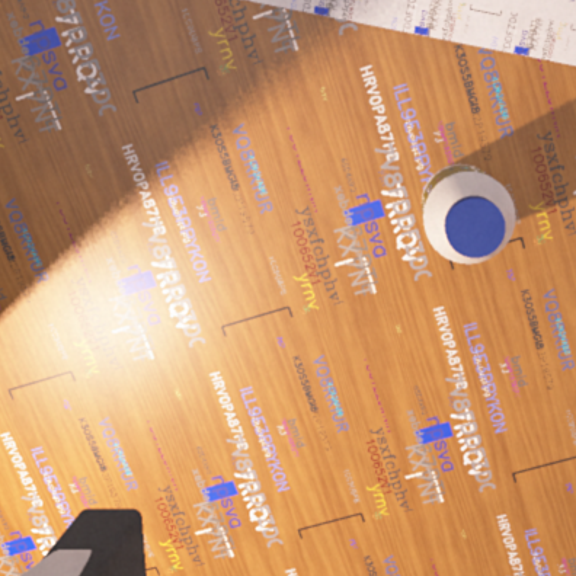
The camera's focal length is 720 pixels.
Q1. What 3D move, in the hand's own frame, puts the fingertips on the bottle? I need it in mm. A rough figure will do. Use a full sentence.
A1. In gripper coordinates, the offset from the fingertips to the bottle is 35 mm right, 36 mm up and 243 mm forward.

Q2. Robot, how far up or down in your own frame do you need to shift to line up with pixel (x=181, y=31)? I need it in mm. A rough figure will do. Use a full sentence.
A2. The TCP, moving up or down in the tool frame to center on pixel (x=181, y=31), needs to go 140 mm up.

Q3. tool tip to pixel (x=105, y=191), in tool frame
I need it in mm. A rough figure will do. Use a full sentence.
A3. For the jaws to reach pixel (x=105, y=191), they need to travel 189 mm left, 41 mm up and 370 mm forward.

Q4. Tell me the along-axis distance from the gripper's tips to pixel (x=160, y=346). I need it in mm. A rough figure will do. Use a full sentence.
A4. Along where the gripper points, the separation between its tips and pixel (x=160, y=346) is 373 mm.

Q5. The gripper needs to line up with pixel (x=181, y=31); what side-to-side move does that take? I need it in mm. A rough figure will do. Use a full sentence.
A5. The TCP must translate sideways to align with pixel (x=181, y=31), by 132 mm left.

Q6. So is pixel (x=160, y=346) left of the fingers, or right of them? Use a full sentence.
A6. For alignment with pixel (x=160, y=346), the direction of travel is left.

Q7. What's the along-axis gap between the gripper tips and pixel (x=181, y=31)? I need it in mm. A rough figure will do. Use a full sentence.
A7. Along the tool axis, pixel (x=181, y=31) sits beyond the tool tip by 364 mm.

